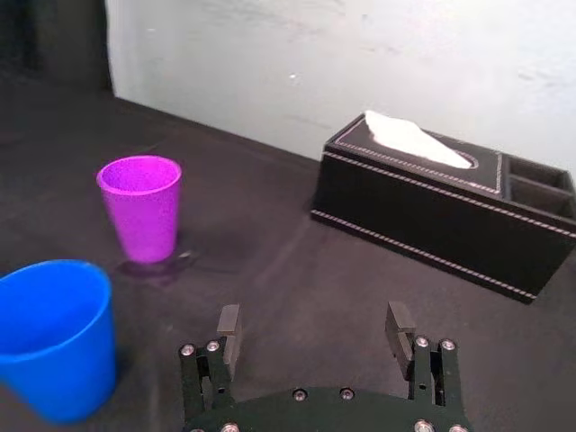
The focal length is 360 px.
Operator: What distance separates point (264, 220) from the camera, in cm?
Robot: 40.0 centimetres, roughly.
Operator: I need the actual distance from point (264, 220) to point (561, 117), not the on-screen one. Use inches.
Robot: The distance is about 21.2 inches.
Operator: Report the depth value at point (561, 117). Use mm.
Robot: I'd say 581 millimetres.
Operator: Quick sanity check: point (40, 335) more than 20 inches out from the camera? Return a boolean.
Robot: false
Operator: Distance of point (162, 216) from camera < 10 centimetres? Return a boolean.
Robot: false
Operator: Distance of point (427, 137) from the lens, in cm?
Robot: Close to 36.5 centimetres.
